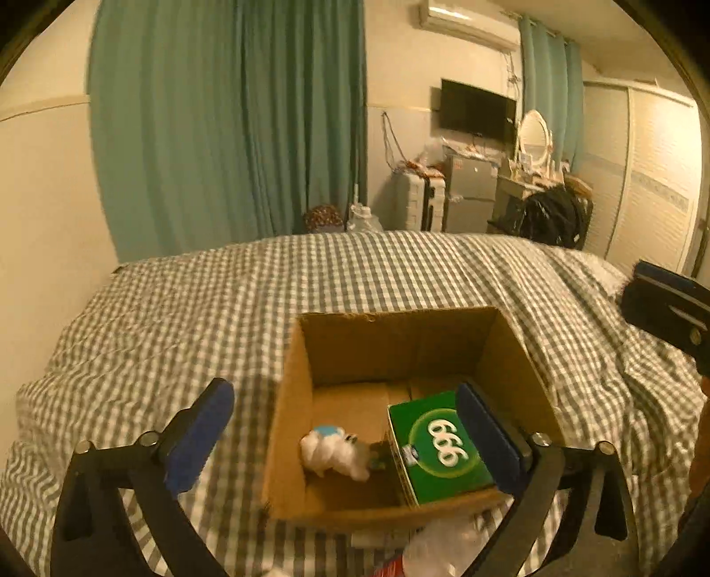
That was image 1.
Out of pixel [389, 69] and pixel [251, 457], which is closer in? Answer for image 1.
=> Pixel [251, 457].
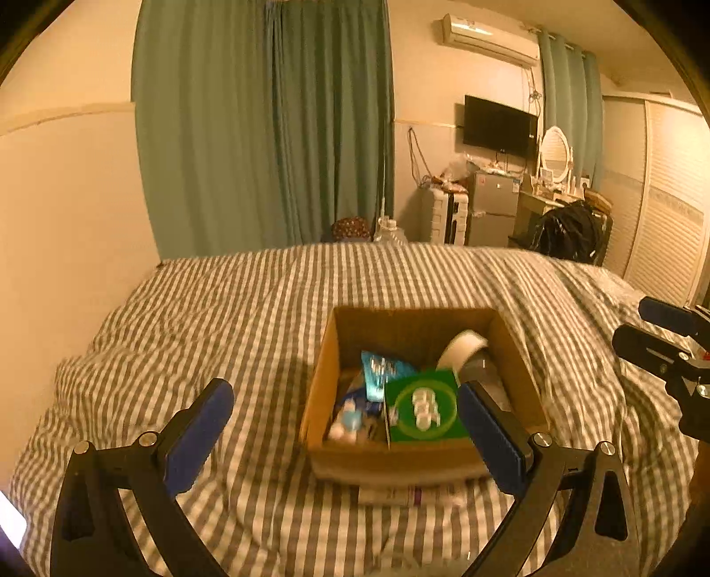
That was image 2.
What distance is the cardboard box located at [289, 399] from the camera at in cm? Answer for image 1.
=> Approx. 21.2 cm.
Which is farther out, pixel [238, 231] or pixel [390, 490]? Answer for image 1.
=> Pixel [238, 231].
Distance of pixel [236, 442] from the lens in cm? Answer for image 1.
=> Approx. 24.2 cm.
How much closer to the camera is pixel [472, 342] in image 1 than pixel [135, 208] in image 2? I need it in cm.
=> 24.4 cm.
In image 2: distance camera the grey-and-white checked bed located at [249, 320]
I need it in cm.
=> Approx. 45.8 cm.
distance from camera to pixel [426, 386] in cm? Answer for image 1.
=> Approx. 31.3 cm.
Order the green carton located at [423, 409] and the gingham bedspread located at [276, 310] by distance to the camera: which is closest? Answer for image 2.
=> The green carton.
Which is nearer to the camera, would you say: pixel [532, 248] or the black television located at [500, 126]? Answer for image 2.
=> Pixel [532, 248].
